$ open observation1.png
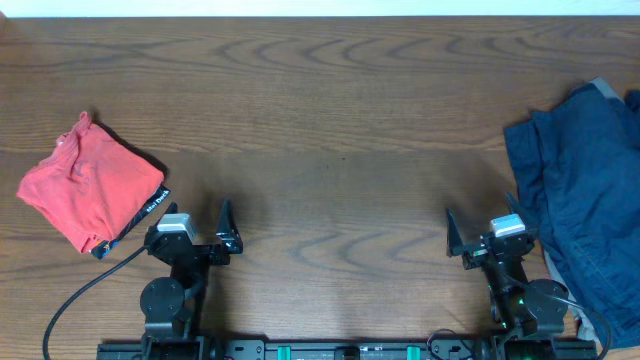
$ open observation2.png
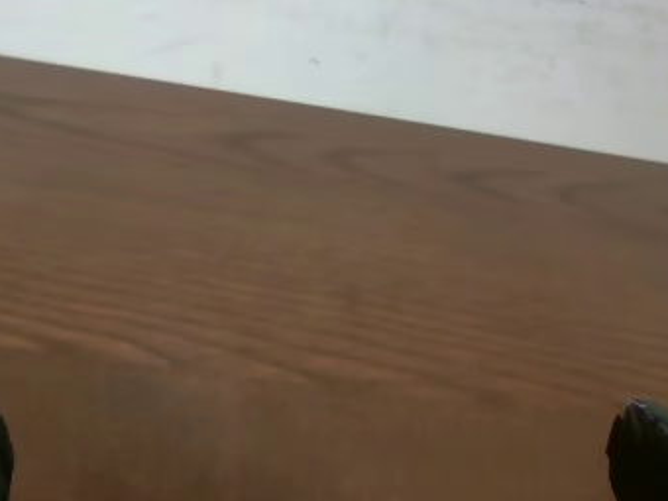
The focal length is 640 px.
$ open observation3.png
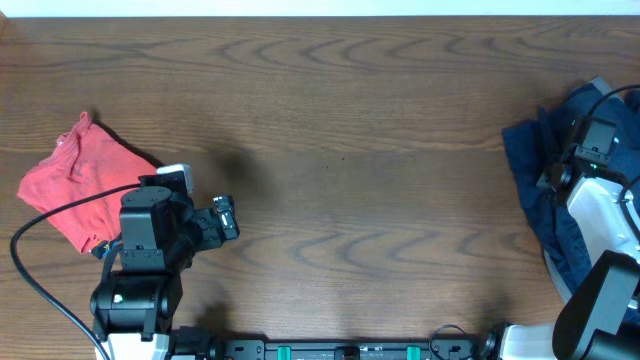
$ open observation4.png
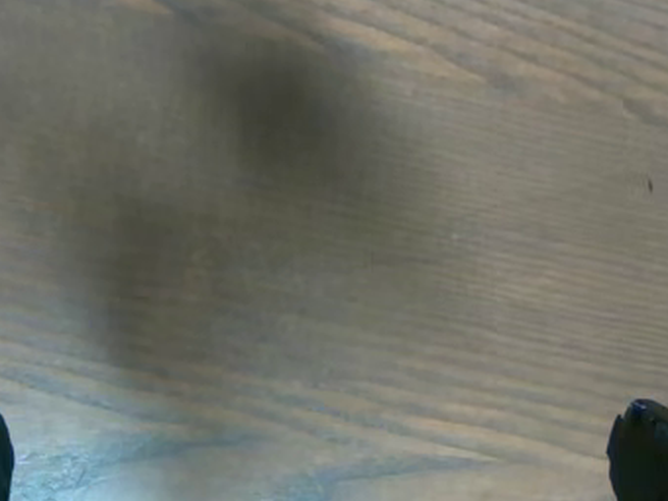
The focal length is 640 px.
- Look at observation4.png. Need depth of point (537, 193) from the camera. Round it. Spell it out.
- thirteen inches
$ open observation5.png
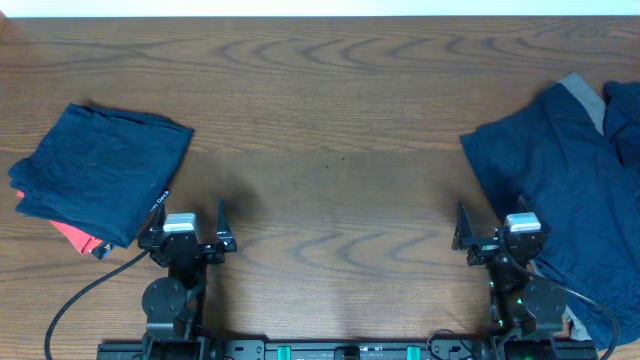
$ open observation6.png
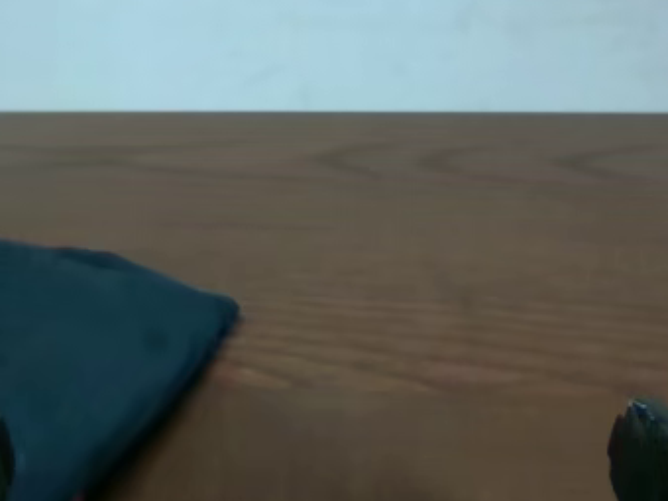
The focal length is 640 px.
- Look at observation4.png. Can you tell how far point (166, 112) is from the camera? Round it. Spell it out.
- eleven inches
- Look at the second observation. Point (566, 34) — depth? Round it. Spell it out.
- twenty-two inches
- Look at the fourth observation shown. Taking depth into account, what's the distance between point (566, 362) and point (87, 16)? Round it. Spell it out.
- eleven inches
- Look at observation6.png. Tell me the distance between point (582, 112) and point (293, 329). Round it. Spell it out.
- fifteen inches
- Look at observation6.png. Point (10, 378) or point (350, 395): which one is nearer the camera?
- point (10, 378)
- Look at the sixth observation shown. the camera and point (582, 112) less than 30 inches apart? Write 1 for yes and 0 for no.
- 1
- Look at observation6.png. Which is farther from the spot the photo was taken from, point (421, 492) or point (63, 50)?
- point (63, 50)
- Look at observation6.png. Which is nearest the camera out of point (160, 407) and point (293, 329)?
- point (160, 407)
